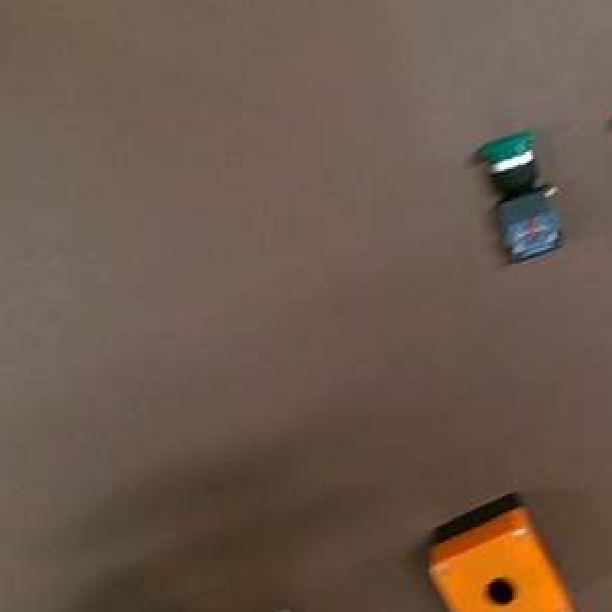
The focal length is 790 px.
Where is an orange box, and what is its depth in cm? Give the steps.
Location: (501, 588)
Edge pixels: (446, 598), (545, 552)
Size in pixels = √((545 - 446)² + (598 - 552)²) = 109 px
True size ≈ 7.9 cm
Distance from the camera = focal length · true size / size in pixels = 790 · 7.9 / 109 = 57.3 cm
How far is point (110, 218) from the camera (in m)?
0.564
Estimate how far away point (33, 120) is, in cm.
54.8
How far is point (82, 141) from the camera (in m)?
0.549
